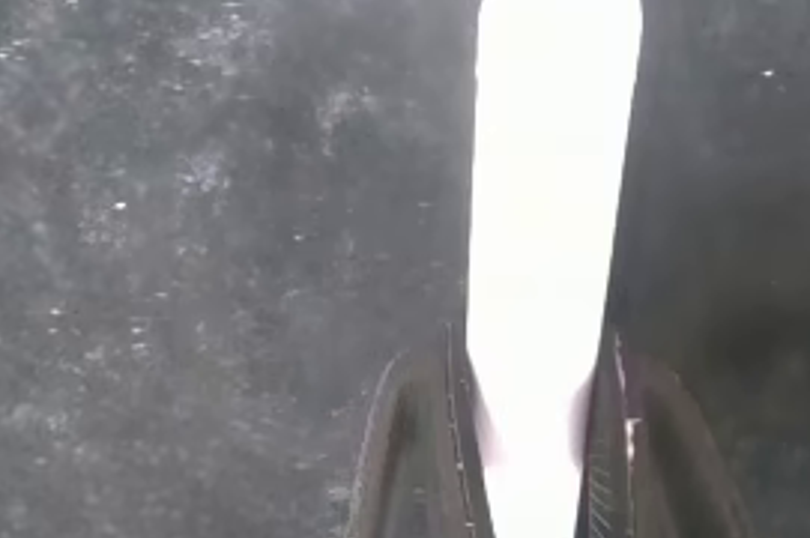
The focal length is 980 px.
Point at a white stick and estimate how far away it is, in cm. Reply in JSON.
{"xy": [557, 112], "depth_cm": 10.7}
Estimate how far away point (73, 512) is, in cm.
14.7
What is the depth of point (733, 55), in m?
0.103
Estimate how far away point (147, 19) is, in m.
0.104
